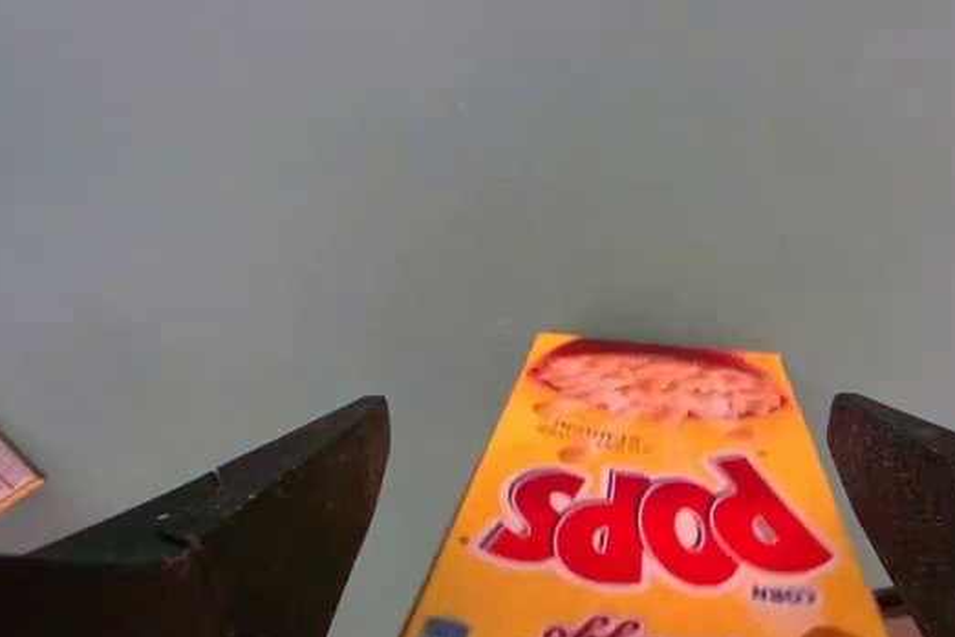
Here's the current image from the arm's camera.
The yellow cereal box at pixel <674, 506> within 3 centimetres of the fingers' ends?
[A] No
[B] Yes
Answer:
[B]
